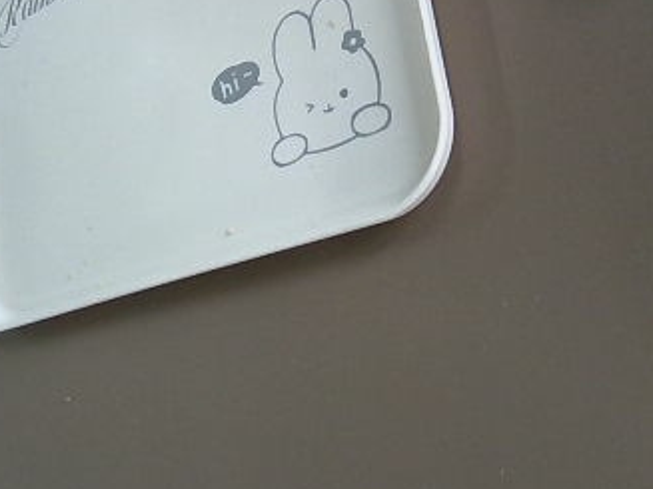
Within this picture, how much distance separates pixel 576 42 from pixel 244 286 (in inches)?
6.61

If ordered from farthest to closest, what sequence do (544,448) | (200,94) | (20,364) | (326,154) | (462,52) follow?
(20,364)
(200,94)
(326,154)
(462,52)
(544,448)

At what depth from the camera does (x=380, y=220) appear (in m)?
0.334

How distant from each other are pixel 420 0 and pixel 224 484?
212 mm

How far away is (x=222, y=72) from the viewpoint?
0.400 metres

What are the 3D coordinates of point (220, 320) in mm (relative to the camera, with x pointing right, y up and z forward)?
(-45, -32, 398)

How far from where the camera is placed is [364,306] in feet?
1.154

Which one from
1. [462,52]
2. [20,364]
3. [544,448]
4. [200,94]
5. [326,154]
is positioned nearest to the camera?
[544,448]

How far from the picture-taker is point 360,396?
352mm

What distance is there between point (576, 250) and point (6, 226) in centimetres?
32.0

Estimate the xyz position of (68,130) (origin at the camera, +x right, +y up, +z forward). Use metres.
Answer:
(-0.132, 0.058, 0.467)

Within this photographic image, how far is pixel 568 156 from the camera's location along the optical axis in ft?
0.997

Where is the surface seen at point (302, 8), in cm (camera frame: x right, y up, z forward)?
(-1.0, 9.7, 37.4)

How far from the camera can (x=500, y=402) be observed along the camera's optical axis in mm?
317

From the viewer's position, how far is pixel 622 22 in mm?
294

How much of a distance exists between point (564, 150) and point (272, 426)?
16.1 centimetres

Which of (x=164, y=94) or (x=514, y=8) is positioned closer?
(x=514, y=8)

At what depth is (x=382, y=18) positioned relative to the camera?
349 mm

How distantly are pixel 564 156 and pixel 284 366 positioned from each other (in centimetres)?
14.1

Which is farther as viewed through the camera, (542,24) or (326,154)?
(326,154)

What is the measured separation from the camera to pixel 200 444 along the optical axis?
15.80 inches

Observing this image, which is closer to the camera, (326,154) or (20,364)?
(326,154)

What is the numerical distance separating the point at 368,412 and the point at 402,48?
0.136m
